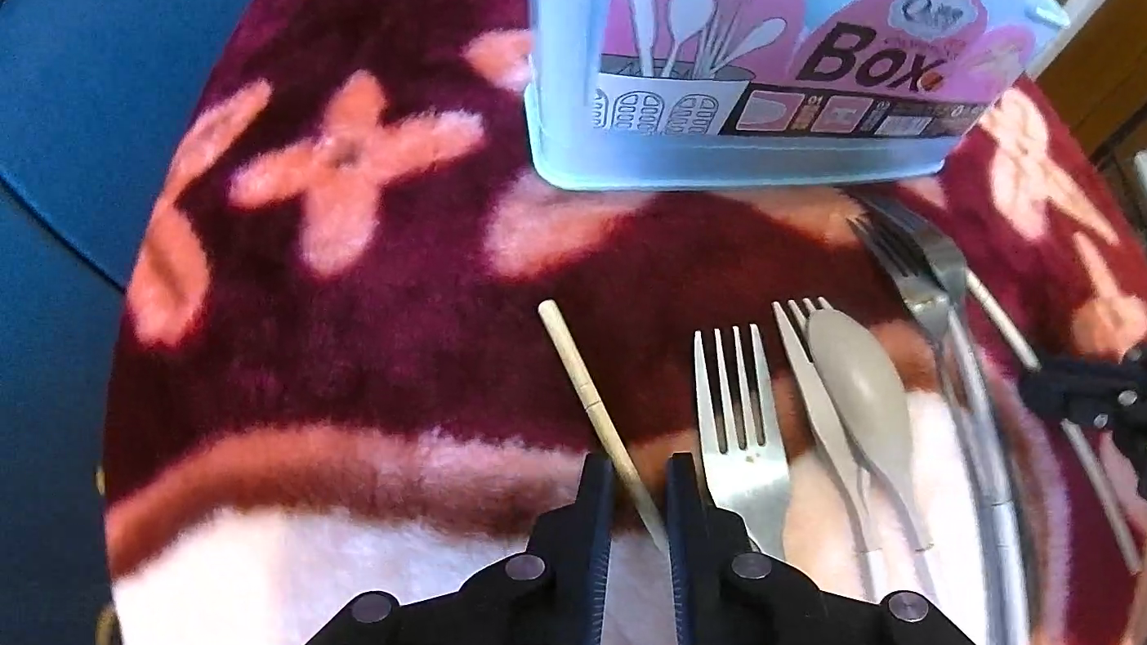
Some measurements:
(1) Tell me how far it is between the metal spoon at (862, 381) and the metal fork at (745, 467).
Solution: 4.3 cm.
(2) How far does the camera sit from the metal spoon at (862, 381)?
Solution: 13.8 cm.
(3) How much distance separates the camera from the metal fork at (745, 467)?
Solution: 13.1 cm.
